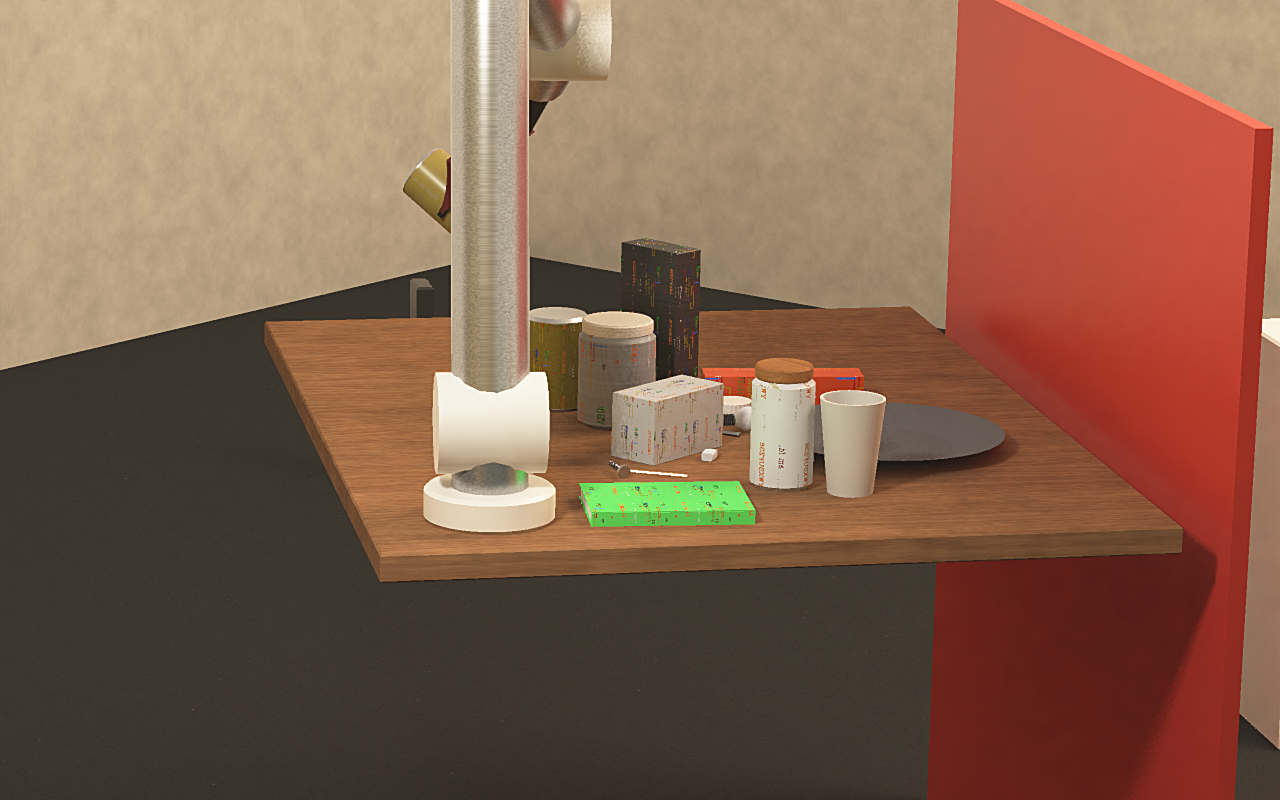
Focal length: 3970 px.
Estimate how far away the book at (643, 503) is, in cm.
415.9
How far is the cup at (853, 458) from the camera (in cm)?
441.5
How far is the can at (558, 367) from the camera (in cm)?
458.1
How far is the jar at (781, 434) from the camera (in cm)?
423.9
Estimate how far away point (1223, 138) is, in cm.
414.2
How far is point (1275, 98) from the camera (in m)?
7.658
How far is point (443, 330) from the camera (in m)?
4.984
